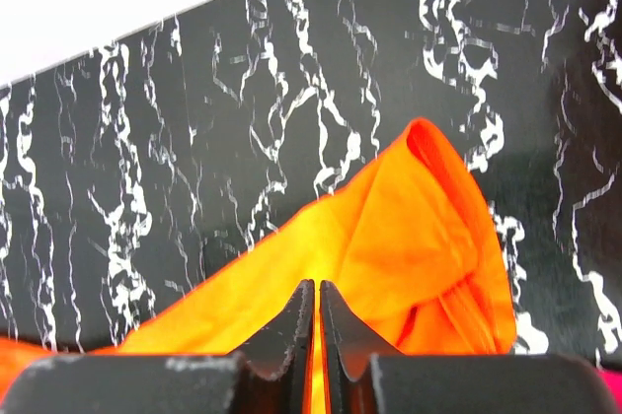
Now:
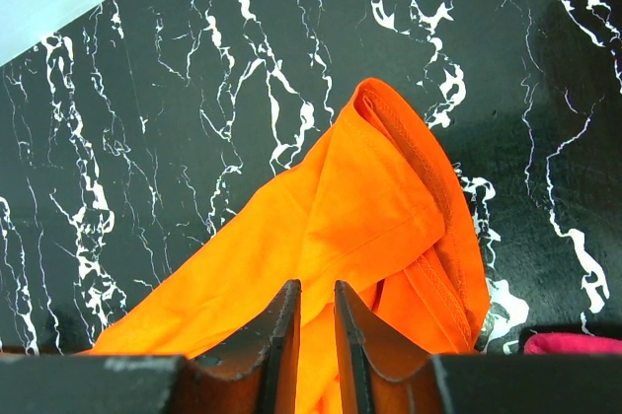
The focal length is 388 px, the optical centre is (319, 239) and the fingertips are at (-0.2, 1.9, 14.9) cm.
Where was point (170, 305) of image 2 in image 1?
[203, 310]
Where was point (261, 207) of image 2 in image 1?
[302, 225]
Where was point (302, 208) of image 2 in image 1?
[344, 230]
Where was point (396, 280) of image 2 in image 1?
[431, 305]
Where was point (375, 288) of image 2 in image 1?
[410, 310]
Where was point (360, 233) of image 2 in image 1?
[400, 259]
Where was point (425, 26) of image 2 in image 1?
[470, 80]
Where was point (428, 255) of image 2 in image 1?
[462, 285]
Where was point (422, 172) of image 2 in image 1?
[461, 209]
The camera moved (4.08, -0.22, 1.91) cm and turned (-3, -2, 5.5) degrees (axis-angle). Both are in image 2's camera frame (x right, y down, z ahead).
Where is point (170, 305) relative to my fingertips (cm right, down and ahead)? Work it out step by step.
Match in image 1: (203, 310)
Lens distortion: small
With the camera's turn undone = (203, 310) rotated by (3, 2, -5.5) degrees = (225, 299)
Disparity in x = 225 − 170 = 55 px
Pixels from centre = 225 − 319 = -94 px
Depth = (focal length × move right − pixels from centre × move ahead) / disparity = (388 × 4.08 − (-94) × 1.91) / 55 = (1583.04 − (-179.54)) / 55 = 1762.58 / 55 = 32.0 cm
Right of the camera = (x − centre x) × depth / focal length = (170 − 319) × 32.0 / 388 = -12.3 cm
Down from the camera = (y − centre y) × depth / focal length = (305 − 239) × 32.0 / 388 = 5.4 cm
Offset = (right, down, depth) − fingertips = (-12.3, 5.4, 32.0) − (-0.2, 1.9, 14.9) = (-12.1, 3.5, 17.1) cm
Between the fingers? no
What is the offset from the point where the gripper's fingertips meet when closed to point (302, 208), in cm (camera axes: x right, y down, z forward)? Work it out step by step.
Match in image 1: (344, 230)
Lens distortion: small
With the camera's turn undone = (344, 230) rotated by (3, 2, -5.5) degrees = (356, 207)
Disparity in x = 356 − 302 = 54 px
Pixels from centre = 356 − 319 = 37 px
Depth = (focal length × move right − pixels from centre × move ahead) / disparity = (388 × 4.08 − 37 × 1.91) / 54 = (1583.04 − 70.67) / 54 = 1512.37 / 54 = 28.0 cm
Right of the camera = (x − centre x) × depth / focal length = (302 − 319) × 28.0 / 388 = -1.2 cm
Down from the camera = (y − centre y) × depth / focal length = (208 − 239) × 28.0 / 388 = -2.2 cm
Offset = (right, down, depth) − fingertips = (-1.2, -2.2, 28.0) − (-0.2, 1.9, 14.9) = (-1.0, -4.1, 13.1) cm
Between the fingers? no
